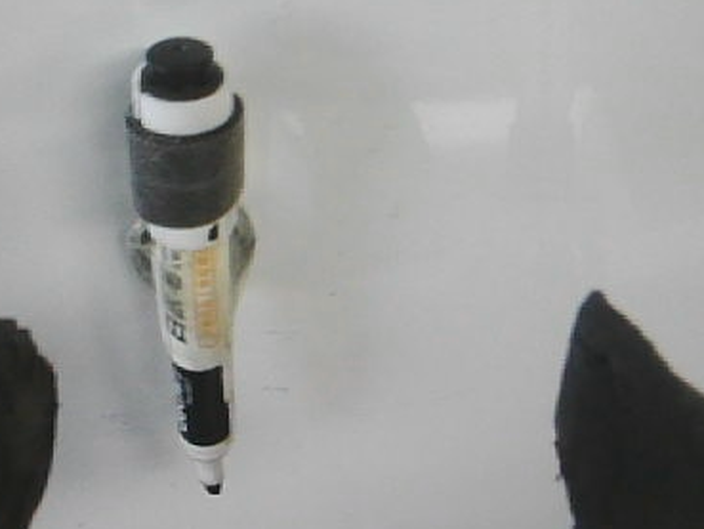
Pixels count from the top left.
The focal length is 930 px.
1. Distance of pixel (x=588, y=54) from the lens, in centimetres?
22.3
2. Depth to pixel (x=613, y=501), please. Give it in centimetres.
10.3
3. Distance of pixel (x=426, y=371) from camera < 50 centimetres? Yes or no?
Yes
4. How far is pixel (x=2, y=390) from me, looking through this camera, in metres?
0.105
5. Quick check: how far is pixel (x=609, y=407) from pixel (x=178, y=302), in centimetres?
13.9
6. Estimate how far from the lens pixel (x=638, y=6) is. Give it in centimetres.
21.6
